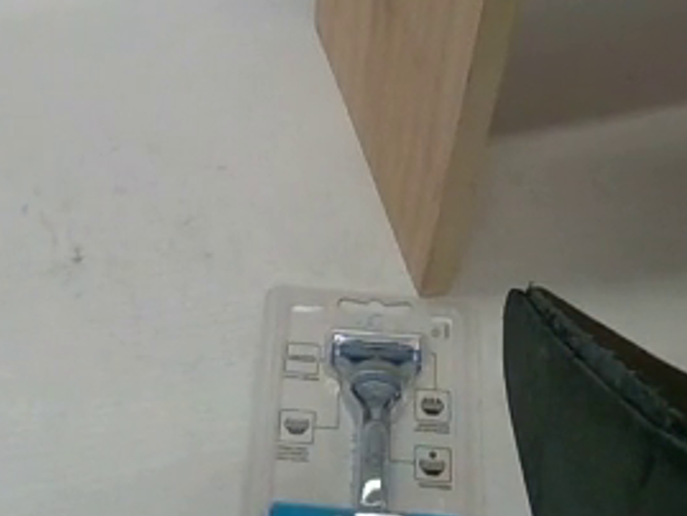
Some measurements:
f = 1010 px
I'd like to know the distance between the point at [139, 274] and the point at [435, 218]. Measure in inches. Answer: I get 6.1 in.
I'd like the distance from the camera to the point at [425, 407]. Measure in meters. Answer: Close to 0.472 m.
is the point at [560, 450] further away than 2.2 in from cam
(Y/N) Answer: Y.
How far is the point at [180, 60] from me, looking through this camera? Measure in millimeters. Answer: It's about 584 mm away.
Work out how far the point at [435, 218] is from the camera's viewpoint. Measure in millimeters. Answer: Depth: 451 mm.
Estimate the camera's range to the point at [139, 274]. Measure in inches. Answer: 19.9 in or so.
